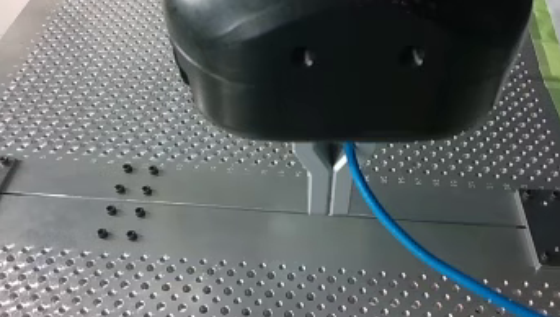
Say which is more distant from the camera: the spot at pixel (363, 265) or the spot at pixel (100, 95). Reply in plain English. The more distant is the spot at pixel (100, 95).
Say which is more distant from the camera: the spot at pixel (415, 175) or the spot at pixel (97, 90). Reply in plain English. The more distant is the spot at pixel (97, 90).
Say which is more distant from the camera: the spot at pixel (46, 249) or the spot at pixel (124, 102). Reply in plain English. The more distant is the spot at pixel (124, 102).
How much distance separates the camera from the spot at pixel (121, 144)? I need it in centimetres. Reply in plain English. It's 61 cm away.
